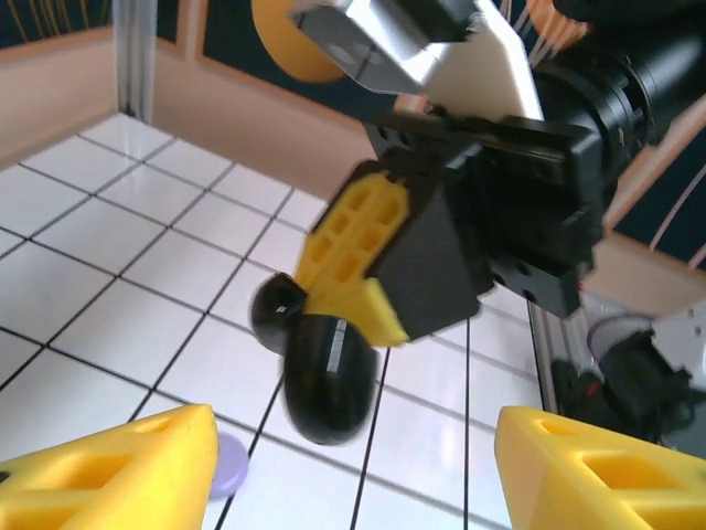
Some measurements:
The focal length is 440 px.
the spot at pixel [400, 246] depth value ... 5.5 inches
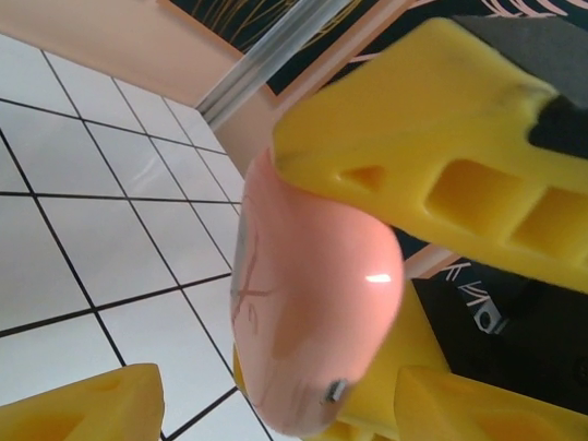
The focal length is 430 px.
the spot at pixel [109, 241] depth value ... 13.6 inches
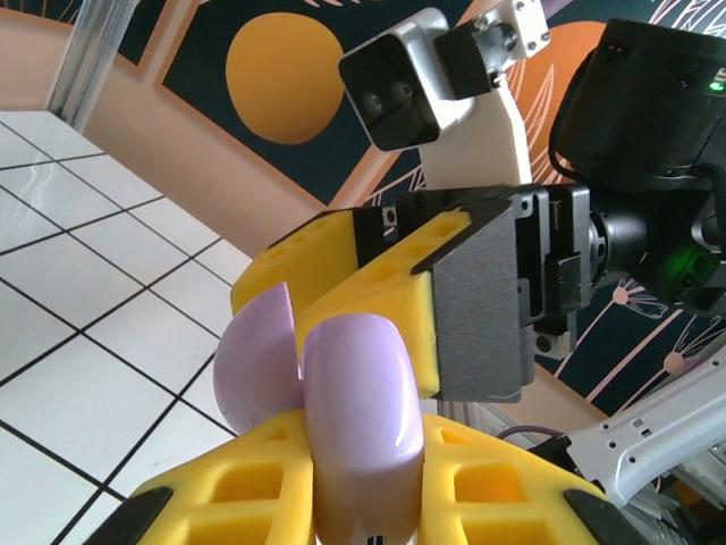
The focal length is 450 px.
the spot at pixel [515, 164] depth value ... 6.5 inches
